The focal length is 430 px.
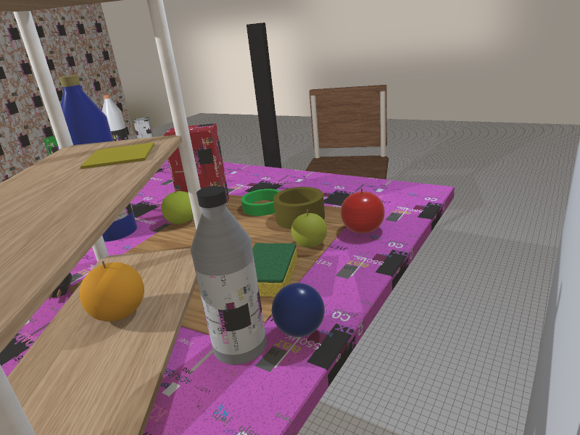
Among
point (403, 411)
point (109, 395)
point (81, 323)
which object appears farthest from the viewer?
point (403, 411)

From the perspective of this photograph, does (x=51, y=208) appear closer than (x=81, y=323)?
Yes

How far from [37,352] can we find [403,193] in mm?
718

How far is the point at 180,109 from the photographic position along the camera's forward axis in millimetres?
654

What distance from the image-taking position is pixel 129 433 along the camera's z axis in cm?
42.1

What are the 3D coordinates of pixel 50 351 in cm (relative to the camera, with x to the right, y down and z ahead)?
(-30.6, 17.2, 54.5)

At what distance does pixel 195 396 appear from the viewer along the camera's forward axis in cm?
47.0

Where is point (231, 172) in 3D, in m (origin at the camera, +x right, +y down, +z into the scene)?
(-0.160, -0.124, 1.173)

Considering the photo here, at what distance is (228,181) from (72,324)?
0.584 m

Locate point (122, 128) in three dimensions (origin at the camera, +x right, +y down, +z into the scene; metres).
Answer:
(-0.778, -0.413, 1.989)

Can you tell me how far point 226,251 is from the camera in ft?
1.466

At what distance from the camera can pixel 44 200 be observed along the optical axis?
45.4cm

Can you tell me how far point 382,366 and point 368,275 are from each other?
1094 mm

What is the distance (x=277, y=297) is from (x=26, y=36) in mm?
512

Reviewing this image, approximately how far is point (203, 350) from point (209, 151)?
45.8 cm

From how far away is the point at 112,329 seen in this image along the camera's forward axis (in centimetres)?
57.4

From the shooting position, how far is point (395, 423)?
4.548ft

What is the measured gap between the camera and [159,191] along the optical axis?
42.82 inches

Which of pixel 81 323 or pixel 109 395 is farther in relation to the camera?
pixel 81 323

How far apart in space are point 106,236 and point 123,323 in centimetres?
31.5

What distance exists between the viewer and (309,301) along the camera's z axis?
51.0cm

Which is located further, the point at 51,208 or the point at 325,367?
the point at 325,367

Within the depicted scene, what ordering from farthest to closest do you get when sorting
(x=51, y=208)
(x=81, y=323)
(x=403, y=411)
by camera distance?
(x=403, y=411) → (x=81, y=323) → (x=51, y=208)
